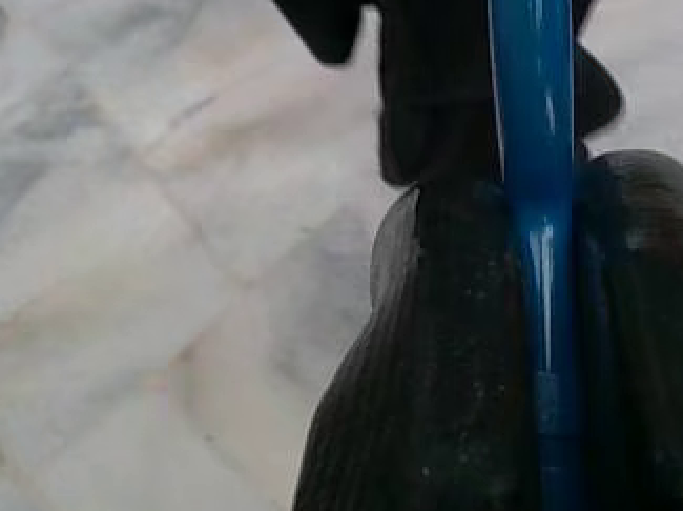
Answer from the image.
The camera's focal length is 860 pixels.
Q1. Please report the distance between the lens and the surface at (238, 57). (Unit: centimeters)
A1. The depth of the surface at (238, 57) is 93.9 cm.

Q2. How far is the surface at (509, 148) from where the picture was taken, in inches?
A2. The z-distance from the camera to the surface at (509, 148) is 3.5 in.

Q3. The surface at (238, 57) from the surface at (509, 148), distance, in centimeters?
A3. A straight line from the surface at (238, 57) to the surface at (509, 148) would be 88.4 cm long.

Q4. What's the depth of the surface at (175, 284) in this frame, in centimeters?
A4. The surface at (175, 284) lies at roughly 89.3 cm from the camera.

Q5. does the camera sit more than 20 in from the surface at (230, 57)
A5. yes

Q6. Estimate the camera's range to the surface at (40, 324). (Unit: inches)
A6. From the lens, the surface at (40, 324) is about 36.2 in away.

